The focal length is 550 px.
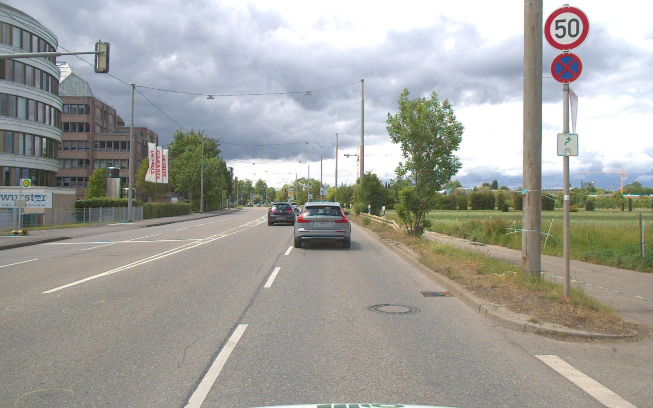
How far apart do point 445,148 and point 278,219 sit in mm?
16926

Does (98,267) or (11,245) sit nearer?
(98,267)

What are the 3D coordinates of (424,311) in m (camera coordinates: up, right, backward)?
(-1.51, 1.32, -7.85)

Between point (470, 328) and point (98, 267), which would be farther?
point (98, 267)

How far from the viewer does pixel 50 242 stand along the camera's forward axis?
901 inches

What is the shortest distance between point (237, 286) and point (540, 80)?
622 centimetres

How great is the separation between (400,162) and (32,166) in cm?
5069

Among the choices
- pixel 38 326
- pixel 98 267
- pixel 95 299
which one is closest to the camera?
pixel 38 326

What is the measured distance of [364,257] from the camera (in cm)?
1544

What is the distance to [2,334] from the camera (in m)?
6.36

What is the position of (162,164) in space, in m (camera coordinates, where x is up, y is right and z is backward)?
(4.01, -19.36, -62.90)

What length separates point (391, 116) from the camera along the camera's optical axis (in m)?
20.3

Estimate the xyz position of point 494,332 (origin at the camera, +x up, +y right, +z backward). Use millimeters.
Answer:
(-1543, 1994, -6755)

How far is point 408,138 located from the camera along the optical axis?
1829 cm

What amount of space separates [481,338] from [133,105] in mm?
40457

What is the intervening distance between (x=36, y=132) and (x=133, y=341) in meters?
60.4

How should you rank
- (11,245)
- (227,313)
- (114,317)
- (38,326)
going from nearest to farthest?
(38,326) < (114,317) < (227,313) < (11,245)

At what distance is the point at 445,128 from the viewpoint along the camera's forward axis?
1933cm

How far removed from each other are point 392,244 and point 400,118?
14.4ft

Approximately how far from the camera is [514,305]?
7534mm

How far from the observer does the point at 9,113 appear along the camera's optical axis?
182 ft

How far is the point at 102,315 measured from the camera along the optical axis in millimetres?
7375
